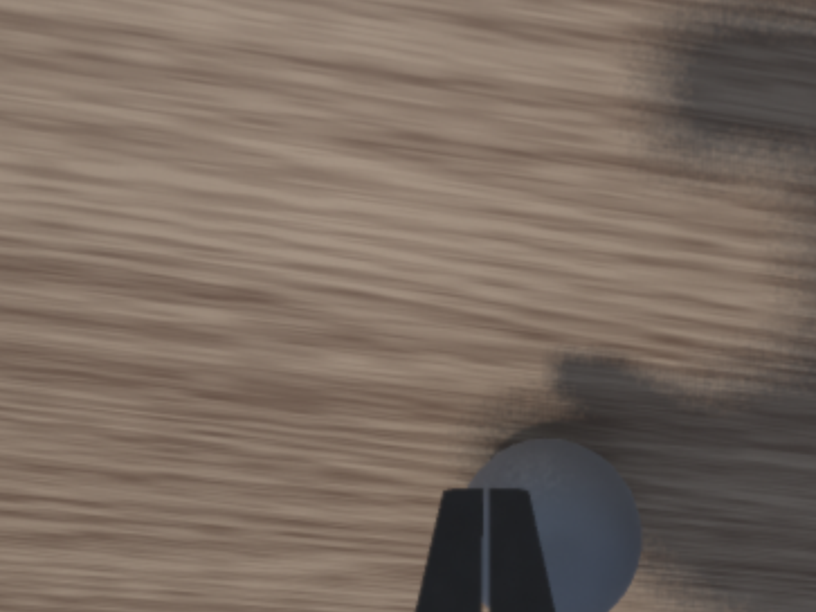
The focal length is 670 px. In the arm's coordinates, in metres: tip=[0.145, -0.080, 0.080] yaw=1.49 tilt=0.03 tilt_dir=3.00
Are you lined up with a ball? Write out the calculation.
Ball: at (572, 523)
Where the gripper would land: (486, 320)
Error right in the picture ≈ 0.018 m
Error up in the picture ≈ -0.030 m
Picture right, in the arm's axes = (cos(yaw), sin(yaw)) = (cos(1.49), sin(1.49)) = (0.081, 0.997)
Picture up, in the arm's axes = (-sin(yaw), cos(yaw)) = (-0.997, 0.081)
Move = error right × picture right + error up × picture up = 0.018 × (0.081, 0.997) + (-0.030) × (-0.997, 0.081) = (0.031, 0.016) m
New position = tip + move = (0.145, -0.080) + (0.031, 0.016) = (0.176, -0.064) m
Length of the move = √(0.031² + 0.016²) = 0.035 m
Lined up (within 0.02 m)? 0.035 ≥ 0.02, so no
